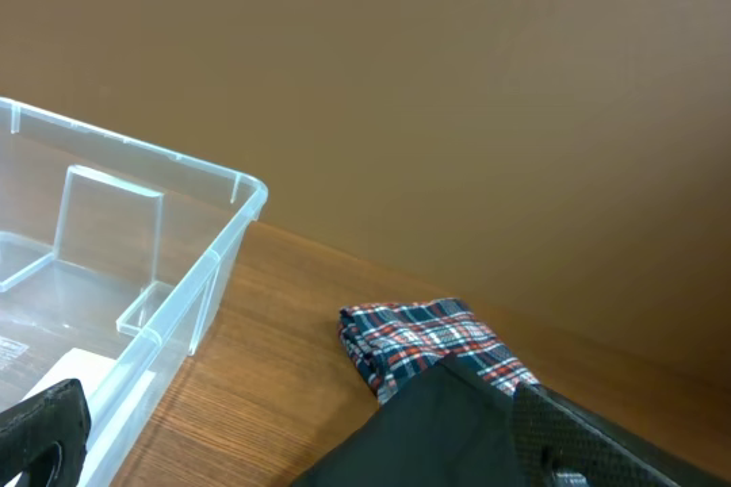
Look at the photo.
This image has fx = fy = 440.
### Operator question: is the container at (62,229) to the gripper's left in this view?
yep

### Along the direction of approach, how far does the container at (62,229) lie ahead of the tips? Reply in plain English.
Around 12.1 inches to go.

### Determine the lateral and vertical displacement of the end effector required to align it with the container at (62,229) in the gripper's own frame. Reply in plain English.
The sideways and vertical offset from the gripper's axis to the container at (62,229) is 9.3 inches left and 3.5 inches down.

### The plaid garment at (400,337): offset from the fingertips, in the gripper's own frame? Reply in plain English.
The TCP reaches the plaid garment at (400,337) after a tool-frame translation of 3.2 inches right, 7.0 inches down and 10.3 inches forward.

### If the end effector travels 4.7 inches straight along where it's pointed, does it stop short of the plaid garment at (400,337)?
yep

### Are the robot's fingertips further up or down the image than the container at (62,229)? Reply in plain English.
In the image, the robot's fingertips appear further down.

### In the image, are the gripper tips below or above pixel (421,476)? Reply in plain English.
The gripper tips appear above pixel (421,476) in the image.

